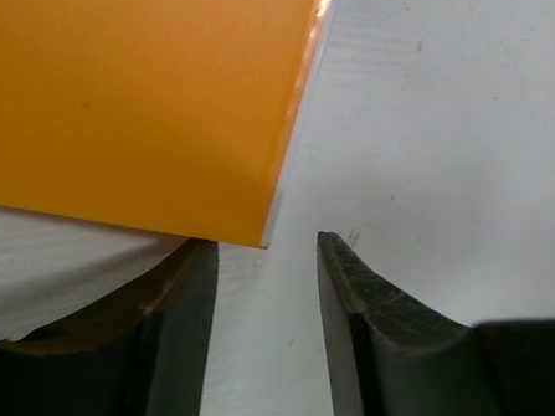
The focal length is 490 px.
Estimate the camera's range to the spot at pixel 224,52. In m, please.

0.141 m.

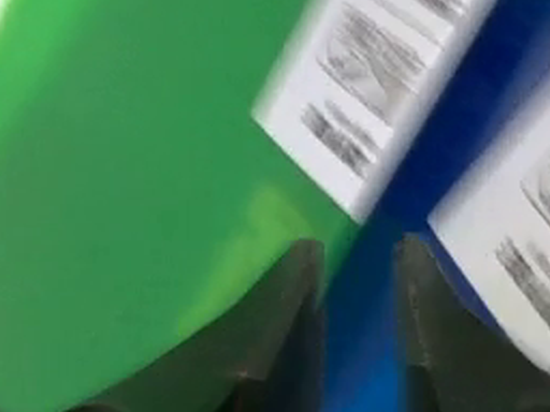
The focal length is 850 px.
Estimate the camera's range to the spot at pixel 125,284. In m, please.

0.298 m.

